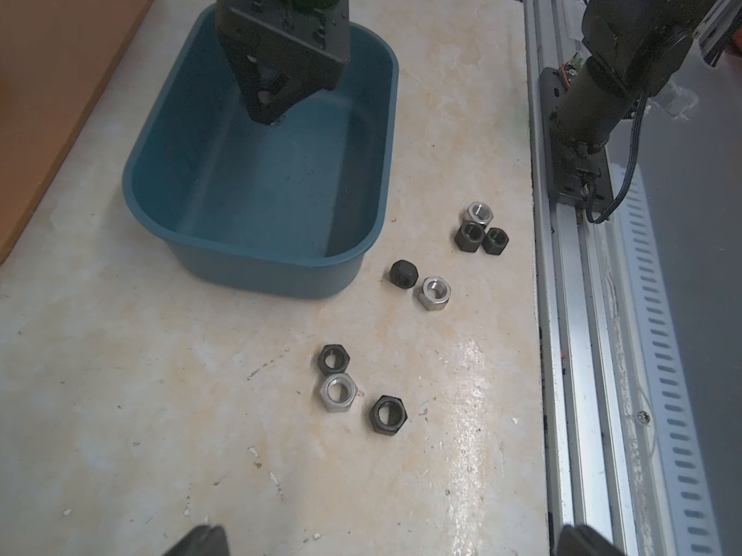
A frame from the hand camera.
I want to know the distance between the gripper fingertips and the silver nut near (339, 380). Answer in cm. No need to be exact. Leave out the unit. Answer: 16
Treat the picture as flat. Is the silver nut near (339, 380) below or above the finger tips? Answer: above
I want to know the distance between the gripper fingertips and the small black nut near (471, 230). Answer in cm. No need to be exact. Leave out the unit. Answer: 28
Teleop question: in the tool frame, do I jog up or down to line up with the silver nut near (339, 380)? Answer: down
